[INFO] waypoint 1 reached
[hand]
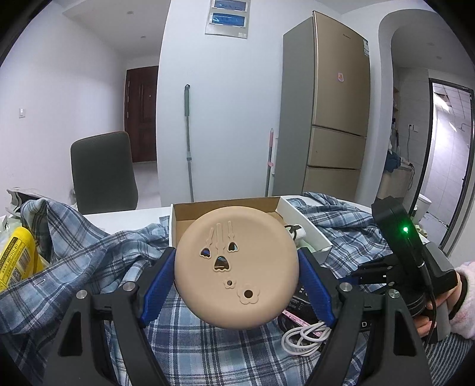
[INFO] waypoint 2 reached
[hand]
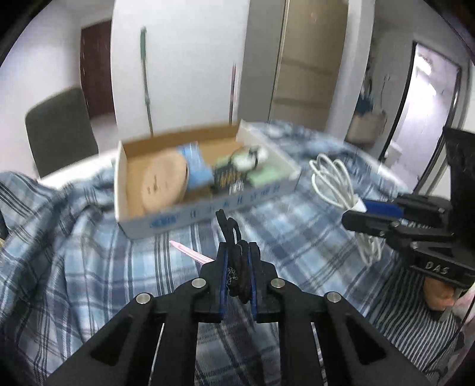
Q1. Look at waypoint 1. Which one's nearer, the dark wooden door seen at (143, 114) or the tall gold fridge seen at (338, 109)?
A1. The tall gold fridge.

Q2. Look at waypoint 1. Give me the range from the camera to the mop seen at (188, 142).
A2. 124.7 cm.

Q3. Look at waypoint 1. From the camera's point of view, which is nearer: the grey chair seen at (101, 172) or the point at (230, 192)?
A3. The grey chair seen at (101, 172).

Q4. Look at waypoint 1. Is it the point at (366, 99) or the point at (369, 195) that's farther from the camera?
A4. The point at (369, 195).

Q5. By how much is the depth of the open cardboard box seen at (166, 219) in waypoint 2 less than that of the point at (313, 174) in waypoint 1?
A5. 86.9 cm.

